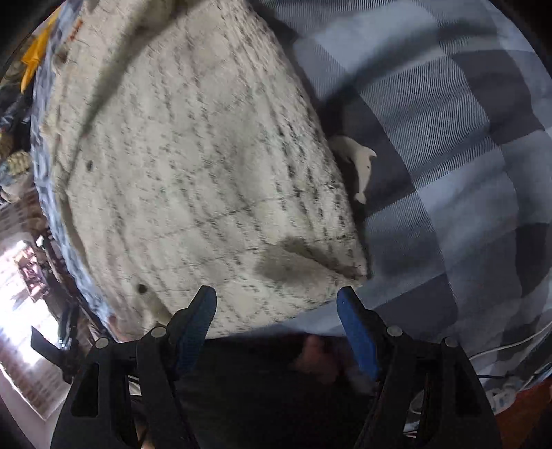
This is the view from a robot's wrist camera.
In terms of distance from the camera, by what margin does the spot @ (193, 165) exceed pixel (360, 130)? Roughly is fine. 4 cm
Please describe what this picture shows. A black two-fingered gripper is positioned over a beige patterned cloth lying on dark checked fabric, with assorted clutter along the left side.
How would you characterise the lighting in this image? The lighting is rather dim, with deep shadow around the gripper.
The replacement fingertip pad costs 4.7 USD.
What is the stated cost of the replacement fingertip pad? 4.7 USD
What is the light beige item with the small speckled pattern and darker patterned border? A piece of patterned fabric
